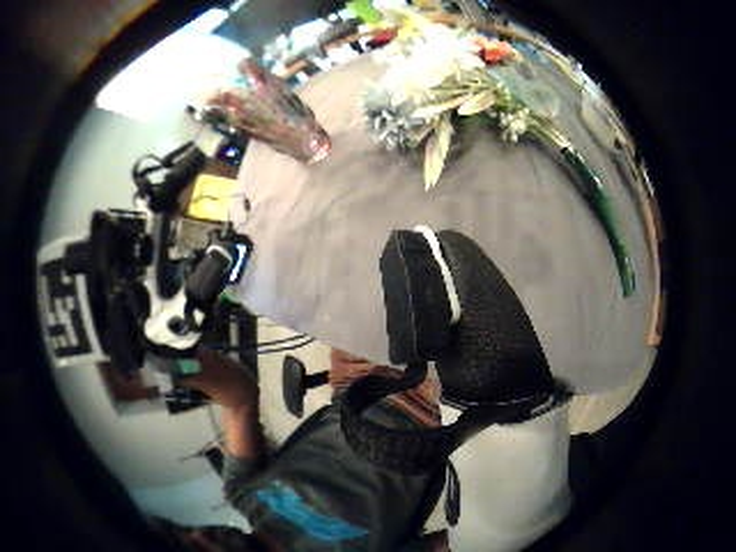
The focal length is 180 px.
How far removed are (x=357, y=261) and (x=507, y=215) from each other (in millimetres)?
207

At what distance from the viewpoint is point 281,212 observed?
0.361m

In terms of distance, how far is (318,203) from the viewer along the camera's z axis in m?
0.302

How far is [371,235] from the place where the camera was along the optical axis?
0.246 m

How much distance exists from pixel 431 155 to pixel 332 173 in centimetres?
17.7

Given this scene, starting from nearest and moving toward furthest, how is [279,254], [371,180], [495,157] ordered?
[495,157] < [371,180] < [279,254]

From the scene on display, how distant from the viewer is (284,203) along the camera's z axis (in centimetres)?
36.0

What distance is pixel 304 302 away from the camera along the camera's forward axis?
311 millimetres

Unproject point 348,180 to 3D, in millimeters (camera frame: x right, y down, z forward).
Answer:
(-12, -181, 270)

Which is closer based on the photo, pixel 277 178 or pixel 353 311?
pixel 353 311

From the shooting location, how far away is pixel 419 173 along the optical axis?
0.210 meters

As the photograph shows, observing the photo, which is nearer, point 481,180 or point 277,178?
point 481,180

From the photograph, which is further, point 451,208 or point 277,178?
point 277,178

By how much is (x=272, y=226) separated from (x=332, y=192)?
179 mm

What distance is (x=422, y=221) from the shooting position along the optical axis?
21.1cm

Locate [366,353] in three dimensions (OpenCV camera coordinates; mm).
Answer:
(16, 94, 246)

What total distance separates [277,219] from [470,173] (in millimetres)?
379

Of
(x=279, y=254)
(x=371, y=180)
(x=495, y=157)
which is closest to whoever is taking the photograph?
(x=495, y=157)

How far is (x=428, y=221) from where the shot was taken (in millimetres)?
206

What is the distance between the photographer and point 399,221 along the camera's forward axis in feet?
0.741

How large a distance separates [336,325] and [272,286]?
0.189m

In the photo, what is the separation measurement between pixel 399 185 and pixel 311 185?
18.4 cm

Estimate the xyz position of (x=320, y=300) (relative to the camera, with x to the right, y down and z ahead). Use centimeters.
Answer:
(-5.8, 2.0, 29.1)
